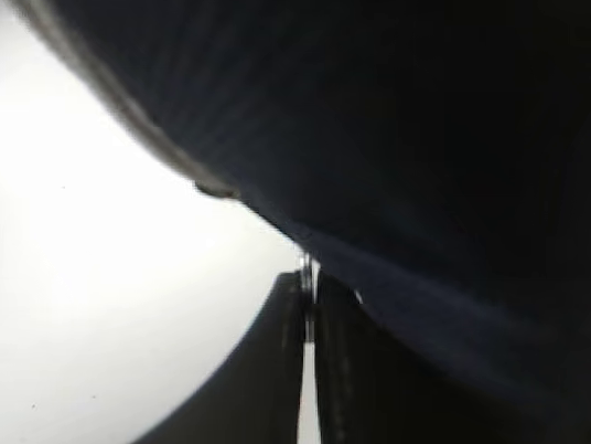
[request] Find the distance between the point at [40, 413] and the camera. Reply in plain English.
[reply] The range from the camera to the point at [40, 413] is 20.8 centimeters.
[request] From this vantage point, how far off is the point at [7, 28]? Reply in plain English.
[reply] The depth of the point at [7, 28] is 39.5 centimeters.
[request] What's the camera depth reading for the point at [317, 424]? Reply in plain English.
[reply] The point at [317, 424] is at a depth of 16.6 centimeters.
